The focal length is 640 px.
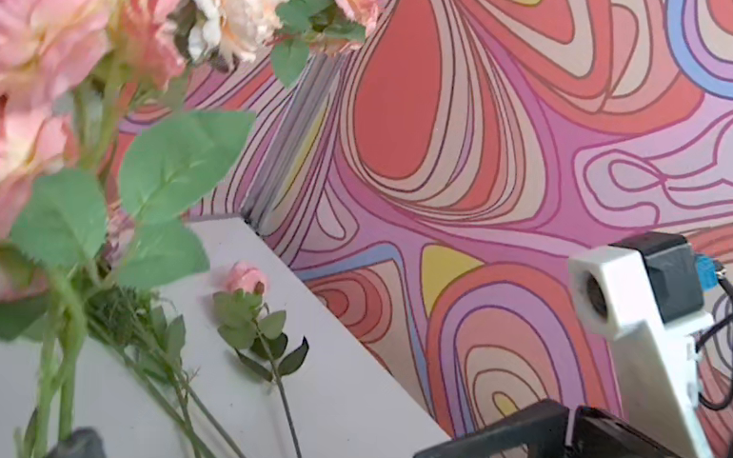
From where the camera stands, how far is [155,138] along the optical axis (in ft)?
0.751

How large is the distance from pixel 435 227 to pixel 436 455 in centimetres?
63.9

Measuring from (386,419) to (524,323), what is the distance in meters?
0.208

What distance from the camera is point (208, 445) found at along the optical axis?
2.201ft

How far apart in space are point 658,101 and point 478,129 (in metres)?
0.239

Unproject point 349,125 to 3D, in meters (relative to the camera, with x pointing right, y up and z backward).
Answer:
(-0.022, 0.157, -0.994)

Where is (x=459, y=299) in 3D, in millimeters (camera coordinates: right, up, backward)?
(133, -84, -909)

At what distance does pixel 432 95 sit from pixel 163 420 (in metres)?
0.510

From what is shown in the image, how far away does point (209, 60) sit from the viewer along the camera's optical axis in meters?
0.400

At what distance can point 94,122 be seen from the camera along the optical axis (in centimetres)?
22.1

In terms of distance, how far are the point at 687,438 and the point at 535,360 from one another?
59.6 cm

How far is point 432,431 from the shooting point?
2.808 ft

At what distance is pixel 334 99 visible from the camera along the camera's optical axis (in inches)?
39.71

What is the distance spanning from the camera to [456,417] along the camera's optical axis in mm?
927

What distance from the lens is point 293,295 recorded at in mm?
939

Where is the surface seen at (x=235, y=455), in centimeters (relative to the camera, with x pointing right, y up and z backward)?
(-12.1, -19.5, -67.4)

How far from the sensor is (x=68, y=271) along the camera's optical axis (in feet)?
0.743
